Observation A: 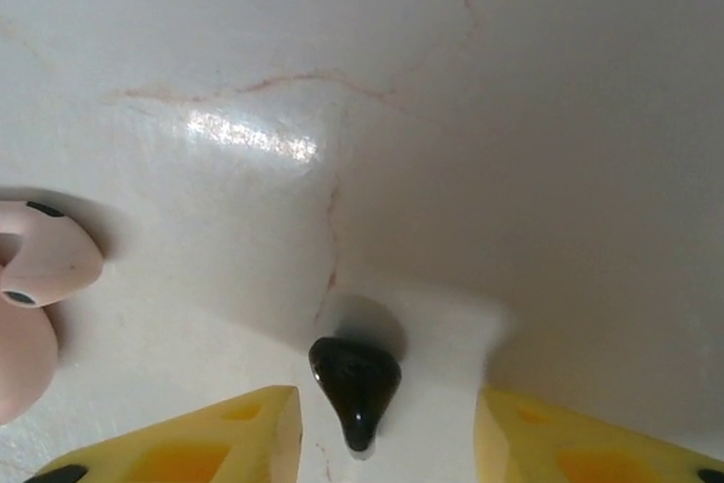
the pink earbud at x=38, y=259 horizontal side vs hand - left
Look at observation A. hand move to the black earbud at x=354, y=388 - left: 0.006 m, up: 0.008 m, back: 0.002 m
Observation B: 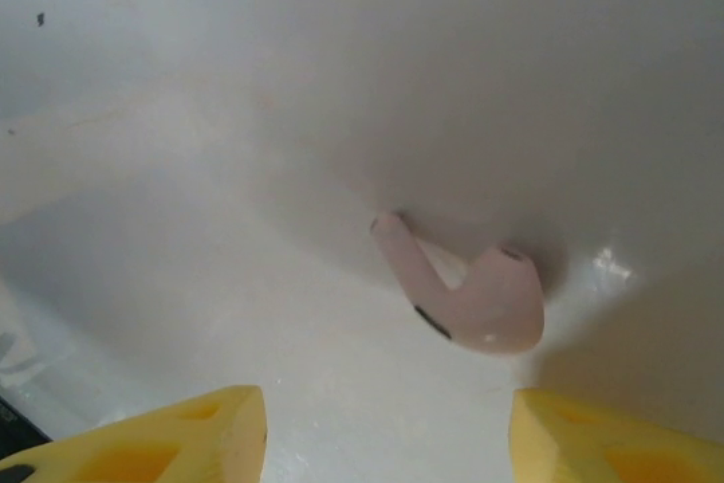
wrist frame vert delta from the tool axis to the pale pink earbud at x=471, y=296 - up: 0.026 m
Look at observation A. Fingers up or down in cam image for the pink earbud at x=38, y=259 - up
